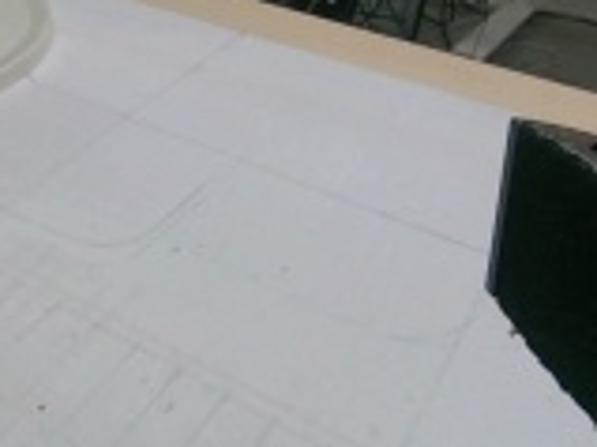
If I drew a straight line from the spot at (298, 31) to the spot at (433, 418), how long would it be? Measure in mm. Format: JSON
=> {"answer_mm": 337}
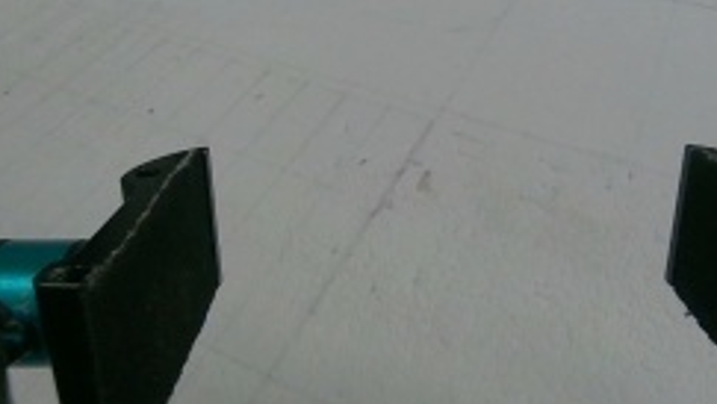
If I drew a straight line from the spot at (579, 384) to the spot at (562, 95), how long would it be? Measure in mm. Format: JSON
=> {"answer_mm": 127}
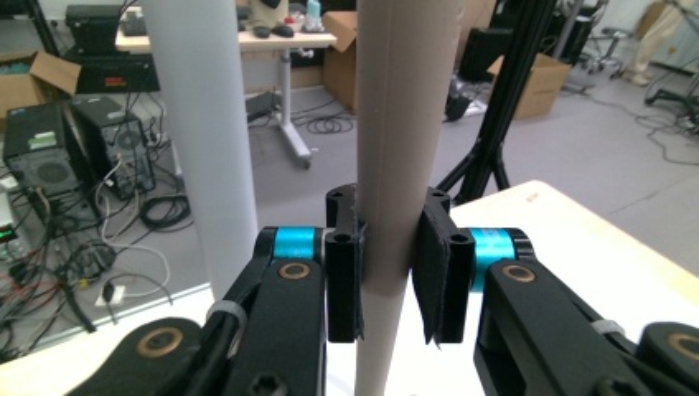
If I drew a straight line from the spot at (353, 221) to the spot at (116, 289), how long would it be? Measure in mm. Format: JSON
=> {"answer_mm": 1428}
